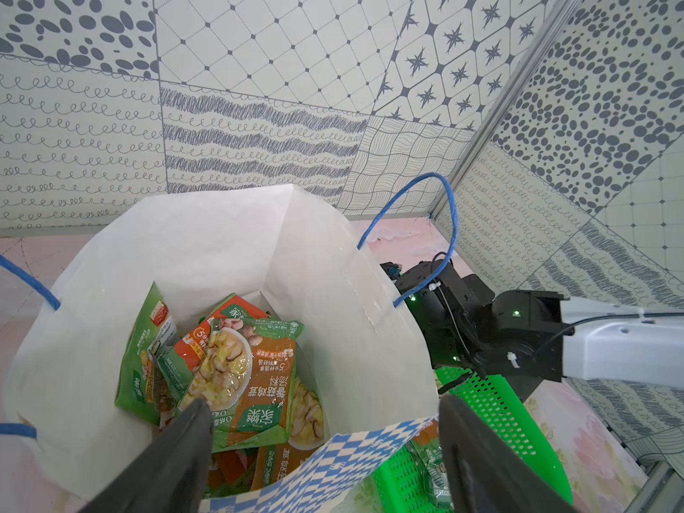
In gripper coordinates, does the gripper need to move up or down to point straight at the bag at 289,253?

Down

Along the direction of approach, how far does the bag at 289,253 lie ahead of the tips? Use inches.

11.3 in

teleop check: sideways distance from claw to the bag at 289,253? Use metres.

Left by 0.049 m

